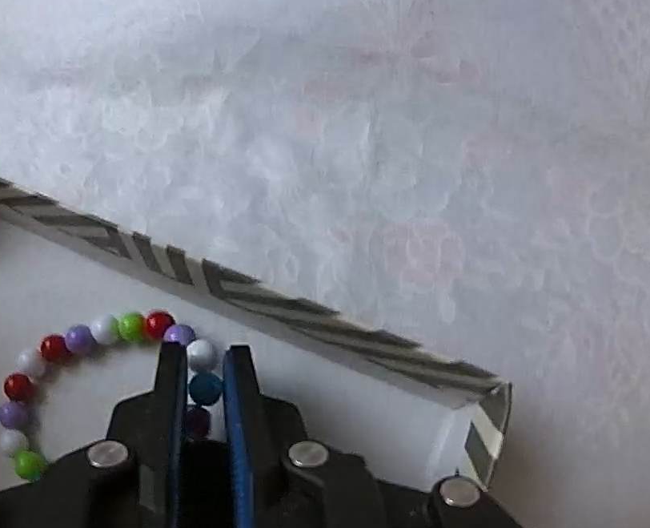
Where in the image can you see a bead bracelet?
[92,334]

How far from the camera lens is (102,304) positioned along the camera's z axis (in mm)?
146

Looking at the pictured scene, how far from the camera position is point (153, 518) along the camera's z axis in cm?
6.6

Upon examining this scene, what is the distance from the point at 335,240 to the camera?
163 millimetres

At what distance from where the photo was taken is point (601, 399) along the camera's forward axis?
14.4 centimetres

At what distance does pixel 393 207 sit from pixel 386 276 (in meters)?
0.025

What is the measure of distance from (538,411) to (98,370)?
0.457 ft

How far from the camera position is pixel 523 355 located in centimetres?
14.9

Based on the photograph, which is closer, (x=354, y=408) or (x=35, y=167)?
(x=354, y=408)

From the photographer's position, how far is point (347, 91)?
0.173m

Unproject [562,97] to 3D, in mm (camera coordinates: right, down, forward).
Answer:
(96, -60, 168)

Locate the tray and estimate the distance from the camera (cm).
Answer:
(236, 282), 11.7 cm

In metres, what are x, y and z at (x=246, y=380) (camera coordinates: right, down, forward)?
(-0.016, 0.025, 0.105)

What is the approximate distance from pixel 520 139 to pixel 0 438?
8.15 inches

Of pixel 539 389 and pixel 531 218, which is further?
pixel 531 218

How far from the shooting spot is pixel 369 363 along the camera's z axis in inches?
5.26

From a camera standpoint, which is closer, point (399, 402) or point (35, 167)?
point (399, 402)

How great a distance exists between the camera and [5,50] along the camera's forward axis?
0.605ft

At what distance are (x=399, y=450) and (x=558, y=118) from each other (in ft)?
0.428
